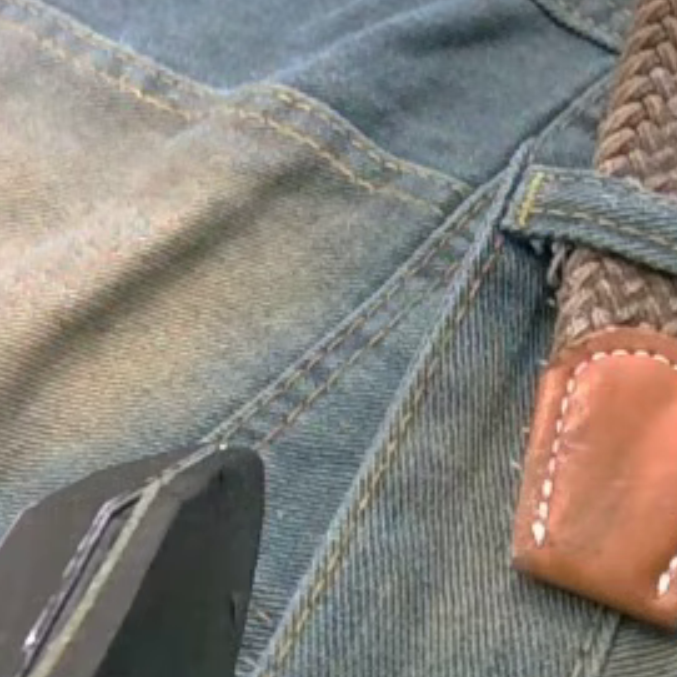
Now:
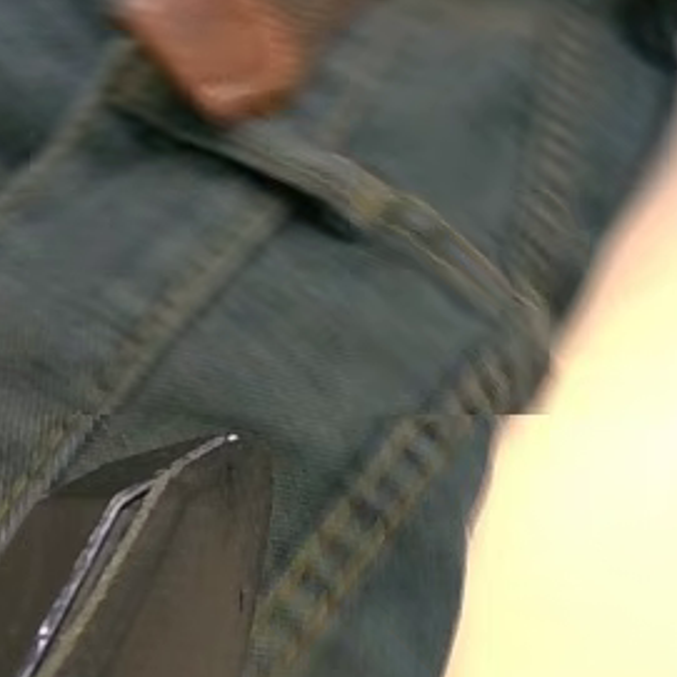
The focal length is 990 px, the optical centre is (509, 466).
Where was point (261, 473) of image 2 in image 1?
on the gripper
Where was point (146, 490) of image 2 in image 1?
on the gripper
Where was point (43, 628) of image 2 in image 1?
on the gripper
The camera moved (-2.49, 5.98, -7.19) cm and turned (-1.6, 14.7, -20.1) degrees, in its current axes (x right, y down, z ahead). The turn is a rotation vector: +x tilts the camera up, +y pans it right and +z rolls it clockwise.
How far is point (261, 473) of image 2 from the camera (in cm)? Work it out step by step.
In image 1: it moves with the camera, so can't triangulate
Estimated depth ≈ 10.3 cm
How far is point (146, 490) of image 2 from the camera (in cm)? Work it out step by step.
In image 1: it moves with the camera, so can't triangulate
Estimated depth ≈ 7.5 cm
